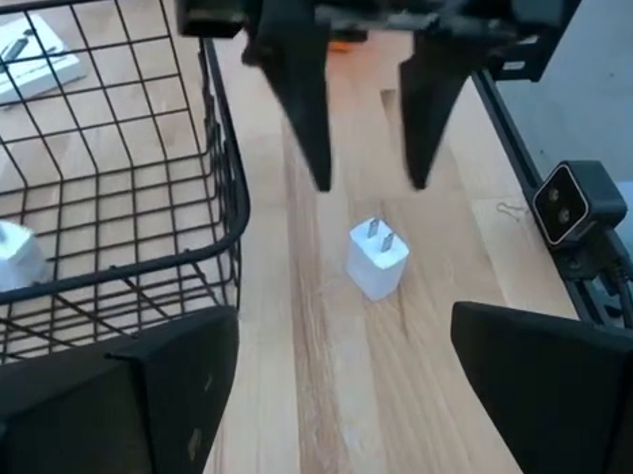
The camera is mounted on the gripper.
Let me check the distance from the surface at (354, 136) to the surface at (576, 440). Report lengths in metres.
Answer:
Approximately 0.335 m.
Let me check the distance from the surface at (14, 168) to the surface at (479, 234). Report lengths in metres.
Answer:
Approximately 0.378 m.
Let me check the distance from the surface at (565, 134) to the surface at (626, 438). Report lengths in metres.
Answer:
Approximately 1.688 m.
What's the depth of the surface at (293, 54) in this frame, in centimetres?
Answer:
Roughly 19.2 cm.
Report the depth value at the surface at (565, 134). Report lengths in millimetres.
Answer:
Maybe 1502 mm.
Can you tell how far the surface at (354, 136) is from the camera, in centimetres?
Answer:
About 38.3 cm from the camera.
